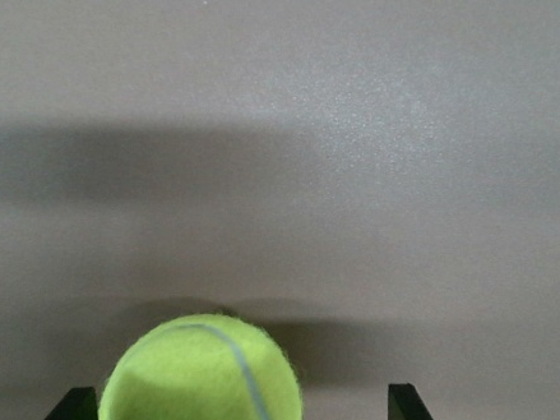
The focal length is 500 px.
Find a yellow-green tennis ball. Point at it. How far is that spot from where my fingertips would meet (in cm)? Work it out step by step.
Where the fingertips would meet: pixel (243, 396), depth ≈ 16.4 cm
Yellow-green tennis ball: pixel (200, 402), depth ≈ 14.6 cm
Forward = object depth - fingertip depth = 14.6 - 16.4 = -1.8 cm
Right of the fingertips ≈ -1.1 cm
Down from the fingertips ≈ -0.4 cm
Straight-line distance = sqrt(forward^2 + right^2 + down^2) = sqrt((-1.8)^2 + (-1.1)^2 + (-0.4)^2) = 2.1 cm
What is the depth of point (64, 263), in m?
0.191
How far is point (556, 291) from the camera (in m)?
0.202
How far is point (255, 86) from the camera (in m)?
0.186
